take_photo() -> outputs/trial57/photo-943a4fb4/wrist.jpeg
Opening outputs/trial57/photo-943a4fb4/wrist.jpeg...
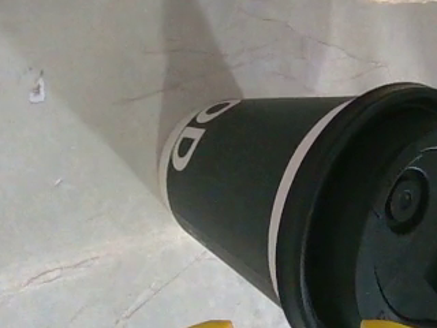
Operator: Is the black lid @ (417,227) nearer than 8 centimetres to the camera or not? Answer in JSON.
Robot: {"value": false}
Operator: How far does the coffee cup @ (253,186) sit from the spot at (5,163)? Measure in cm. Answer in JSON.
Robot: {"value_cm": 9.6}
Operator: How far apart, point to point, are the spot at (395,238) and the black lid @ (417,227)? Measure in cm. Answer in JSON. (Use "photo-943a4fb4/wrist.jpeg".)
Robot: {"value_cm": 1.0}
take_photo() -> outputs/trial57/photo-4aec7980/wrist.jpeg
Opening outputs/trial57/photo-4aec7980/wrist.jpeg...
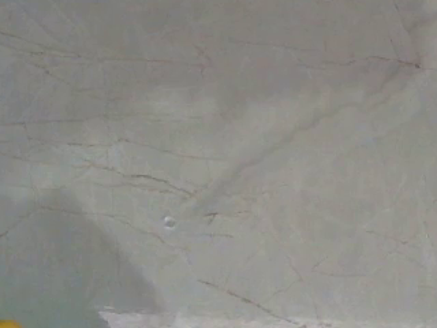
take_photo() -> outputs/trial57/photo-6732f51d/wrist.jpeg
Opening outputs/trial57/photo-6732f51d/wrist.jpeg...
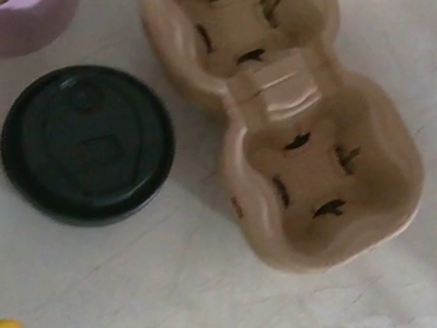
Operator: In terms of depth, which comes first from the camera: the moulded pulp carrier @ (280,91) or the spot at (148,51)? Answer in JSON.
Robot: {"value": "moulded pulp carrier @ (280,91)"}
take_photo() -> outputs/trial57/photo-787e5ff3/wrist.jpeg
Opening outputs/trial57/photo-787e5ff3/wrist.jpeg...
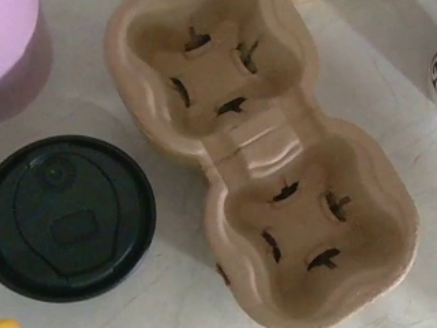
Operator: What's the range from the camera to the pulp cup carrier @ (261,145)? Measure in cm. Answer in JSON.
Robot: {"value_cm": 29.4}
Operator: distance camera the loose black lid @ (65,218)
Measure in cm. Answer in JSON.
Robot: {"value_cm": 28.3}
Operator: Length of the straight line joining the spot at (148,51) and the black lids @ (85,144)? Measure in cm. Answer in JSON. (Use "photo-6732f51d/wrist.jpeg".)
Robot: {"value_cm": 11.6}
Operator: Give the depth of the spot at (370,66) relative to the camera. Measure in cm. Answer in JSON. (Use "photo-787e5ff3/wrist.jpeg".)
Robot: {"value_cm": 41.8}
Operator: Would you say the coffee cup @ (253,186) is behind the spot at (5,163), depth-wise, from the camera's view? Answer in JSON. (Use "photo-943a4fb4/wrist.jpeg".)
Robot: {"value": false}
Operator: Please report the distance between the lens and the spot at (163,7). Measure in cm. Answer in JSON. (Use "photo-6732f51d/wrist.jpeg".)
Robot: {"value_cm": 30.8}
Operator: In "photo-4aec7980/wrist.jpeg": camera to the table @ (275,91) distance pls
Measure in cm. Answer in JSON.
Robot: {"value_cm": 23.8}
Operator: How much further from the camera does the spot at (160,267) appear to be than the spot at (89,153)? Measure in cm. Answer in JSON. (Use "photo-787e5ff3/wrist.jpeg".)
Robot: {"value_cm": 5.8}
